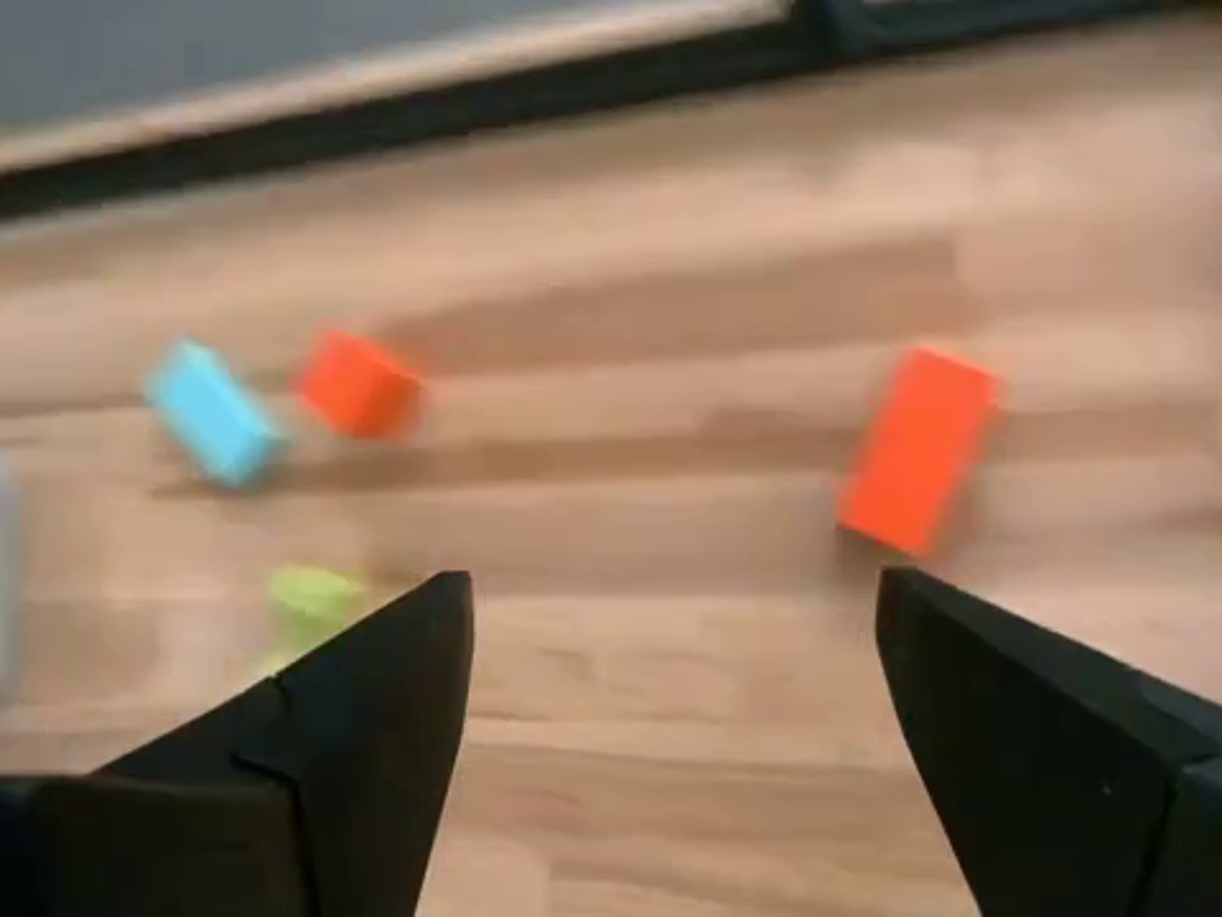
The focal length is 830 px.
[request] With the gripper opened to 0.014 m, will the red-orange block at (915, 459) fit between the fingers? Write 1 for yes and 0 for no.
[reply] 0
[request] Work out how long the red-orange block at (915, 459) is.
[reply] 0.061 m
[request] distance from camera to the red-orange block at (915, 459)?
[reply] 0.259 m
